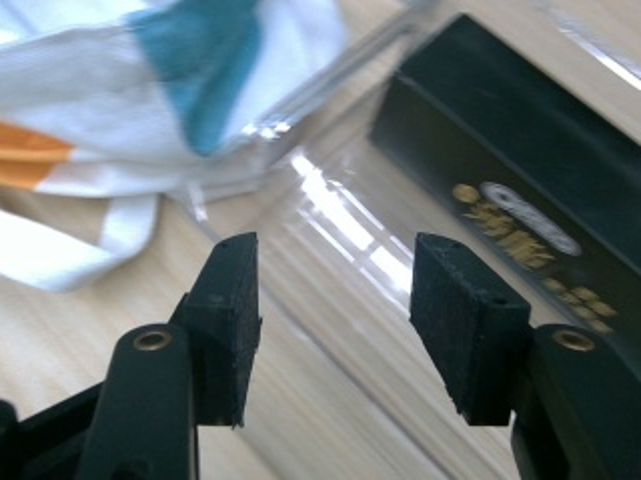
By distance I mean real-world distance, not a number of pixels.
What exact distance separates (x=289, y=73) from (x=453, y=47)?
0.068m

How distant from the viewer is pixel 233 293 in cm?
7.5

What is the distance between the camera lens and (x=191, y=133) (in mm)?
153

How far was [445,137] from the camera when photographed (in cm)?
18.1

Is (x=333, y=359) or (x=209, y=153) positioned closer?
(x=209, y=153)

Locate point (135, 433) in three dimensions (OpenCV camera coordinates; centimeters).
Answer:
(-2.2, 2.3, 5.0)

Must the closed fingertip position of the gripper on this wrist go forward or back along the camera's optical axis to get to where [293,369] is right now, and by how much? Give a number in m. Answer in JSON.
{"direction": "forward", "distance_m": 0.077}

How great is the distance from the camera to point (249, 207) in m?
0.212

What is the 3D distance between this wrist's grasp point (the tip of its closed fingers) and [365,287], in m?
0.095

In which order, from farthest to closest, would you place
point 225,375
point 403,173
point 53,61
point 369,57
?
1. point 403,173
2. point 369,57
3. point 53,61
4. point 225,375

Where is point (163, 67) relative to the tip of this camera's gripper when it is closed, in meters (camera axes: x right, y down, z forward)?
(-0.053, -0.062, 0.023)

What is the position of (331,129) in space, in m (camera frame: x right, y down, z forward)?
(0.006, -0.059, 0.231)

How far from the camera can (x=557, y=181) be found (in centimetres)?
16.6

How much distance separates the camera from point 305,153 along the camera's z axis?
224 mm

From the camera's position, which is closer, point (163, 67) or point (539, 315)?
point (163, 67)

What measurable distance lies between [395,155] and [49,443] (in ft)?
0.617

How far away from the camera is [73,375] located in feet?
0.586

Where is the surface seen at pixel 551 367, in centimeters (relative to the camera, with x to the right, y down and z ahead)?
(3.3, 1.8, 6.4)

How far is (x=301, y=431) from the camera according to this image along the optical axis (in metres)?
0.182

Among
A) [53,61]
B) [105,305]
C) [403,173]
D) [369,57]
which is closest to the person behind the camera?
[53,61]

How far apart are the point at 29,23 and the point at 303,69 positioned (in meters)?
0.168

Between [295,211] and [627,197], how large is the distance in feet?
0.443

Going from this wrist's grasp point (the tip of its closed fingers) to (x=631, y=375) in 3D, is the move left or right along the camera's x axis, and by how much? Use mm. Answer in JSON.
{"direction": "right", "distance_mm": 40}

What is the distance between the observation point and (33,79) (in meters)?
0.140

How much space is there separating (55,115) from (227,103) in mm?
62

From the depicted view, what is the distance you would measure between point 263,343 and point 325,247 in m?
0.053
